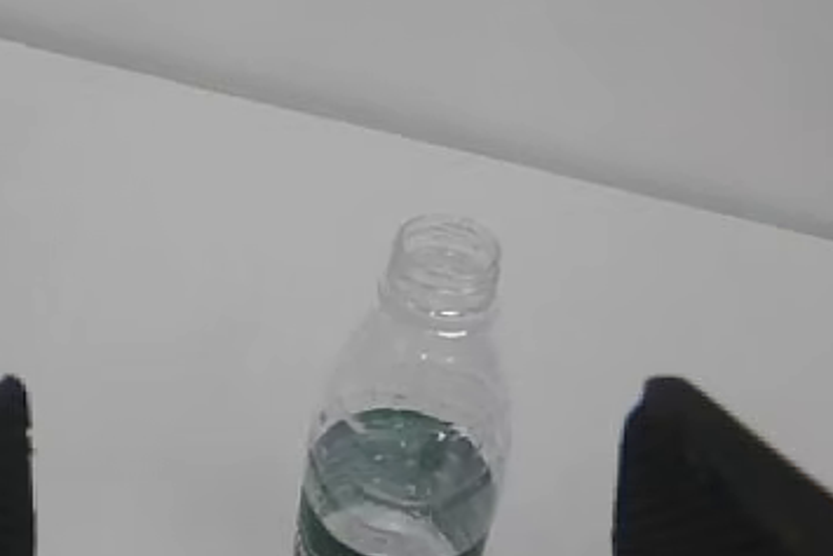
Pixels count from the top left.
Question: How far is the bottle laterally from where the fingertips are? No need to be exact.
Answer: 3 centimeters to the right

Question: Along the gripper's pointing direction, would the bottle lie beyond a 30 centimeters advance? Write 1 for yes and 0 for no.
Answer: 0

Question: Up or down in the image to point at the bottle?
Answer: down

